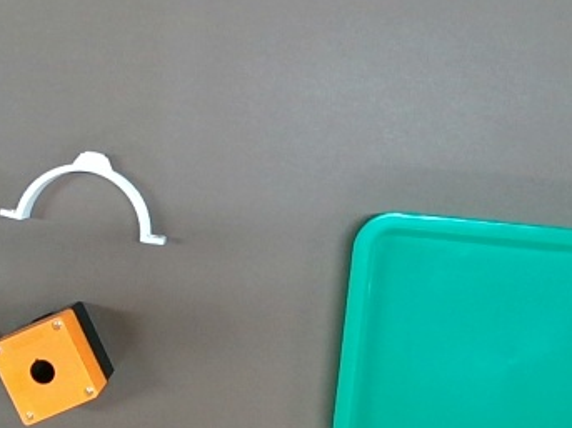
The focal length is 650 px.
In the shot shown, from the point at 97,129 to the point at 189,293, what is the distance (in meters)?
0.175

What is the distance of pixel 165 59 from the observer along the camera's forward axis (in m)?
0.584

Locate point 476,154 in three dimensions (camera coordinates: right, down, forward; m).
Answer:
(0.173, -0.055, 0.596)

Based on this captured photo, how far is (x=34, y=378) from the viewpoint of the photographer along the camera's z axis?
0.548 m

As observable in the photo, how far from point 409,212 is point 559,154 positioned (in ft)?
0.479

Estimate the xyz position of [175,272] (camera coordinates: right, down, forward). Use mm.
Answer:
(-104, 55, 605)

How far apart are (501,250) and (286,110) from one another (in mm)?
237

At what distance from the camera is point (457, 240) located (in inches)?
23.70

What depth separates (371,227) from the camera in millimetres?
571

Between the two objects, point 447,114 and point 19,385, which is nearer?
point 19,385

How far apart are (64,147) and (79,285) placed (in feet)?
0.429

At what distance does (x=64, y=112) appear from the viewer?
1.930 feet

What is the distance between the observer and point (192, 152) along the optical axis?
1.947 feet

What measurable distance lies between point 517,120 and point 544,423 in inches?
11.44

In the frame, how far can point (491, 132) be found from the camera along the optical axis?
59.5 centimetres

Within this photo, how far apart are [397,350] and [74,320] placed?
29.9 cm

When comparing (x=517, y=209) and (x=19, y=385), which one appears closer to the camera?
(x=19, y=385)

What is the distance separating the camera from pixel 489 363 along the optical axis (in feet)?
2.017

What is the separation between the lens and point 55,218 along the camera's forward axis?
598 mm

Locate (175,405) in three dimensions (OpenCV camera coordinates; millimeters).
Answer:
(-107, 186, 618)
